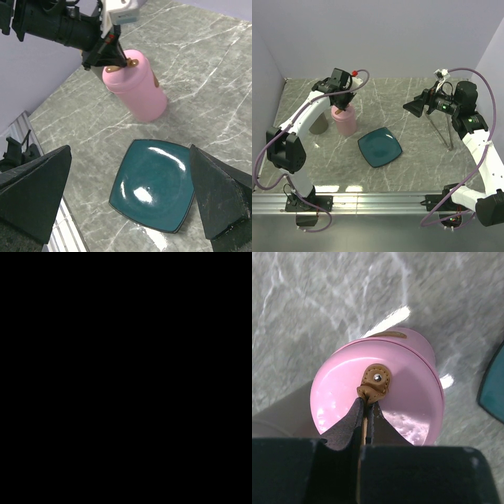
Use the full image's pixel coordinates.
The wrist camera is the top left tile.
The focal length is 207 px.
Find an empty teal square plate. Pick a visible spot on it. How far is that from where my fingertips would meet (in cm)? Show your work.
Where the fingertips would meet: at (128, 150), depth ~ 14.9 cm
Empty teal square plate: at (153, 184), depth ~ 45.5 cm
Ahead = object depth - fingertip depth = 45.5 - 14.9 = 30.6 cm
Right of the fingertips ~ 4.4 cm
Down from the fingertips ~ 11.2 cm
Total distance = sqrt(ahead**2 + right**2 + down**2) = sqrt(30.6**2 + 4.4**2 + 11.2**2) = 32.9 cm
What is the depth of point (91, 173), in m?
0.558
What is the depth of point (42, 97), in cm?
84.7
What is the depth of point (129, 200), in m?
0.458
